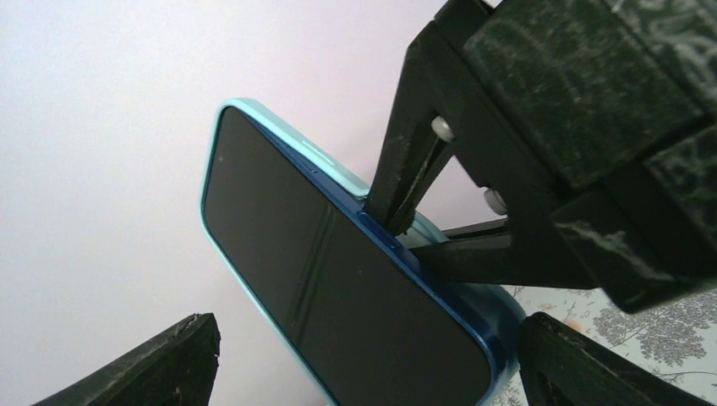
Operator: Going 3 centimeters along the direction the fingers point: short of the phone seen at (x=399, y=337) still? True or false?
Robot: false
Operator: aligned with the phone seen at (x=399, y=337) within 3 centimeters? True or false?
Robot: true
